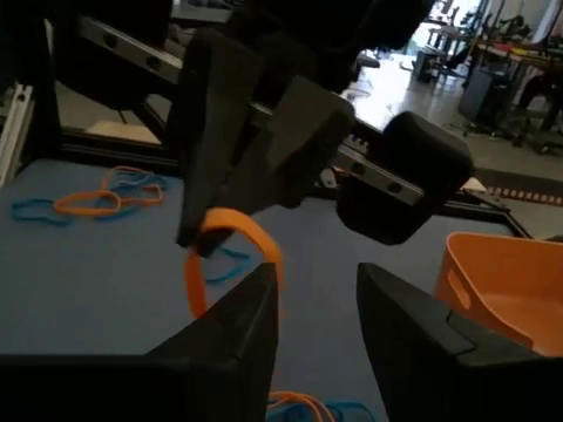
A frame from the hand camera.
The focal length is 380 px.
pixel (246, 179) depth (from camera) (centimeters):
13
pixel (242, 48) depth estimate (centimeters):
14
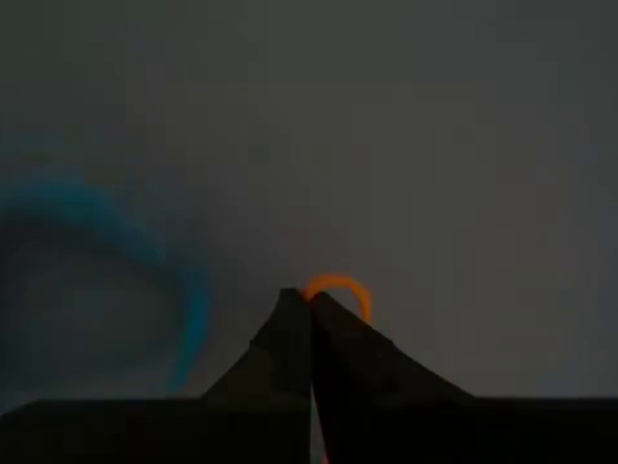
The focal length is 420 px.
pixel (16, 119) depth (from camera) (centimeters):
9
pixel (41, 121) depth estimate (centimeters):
9
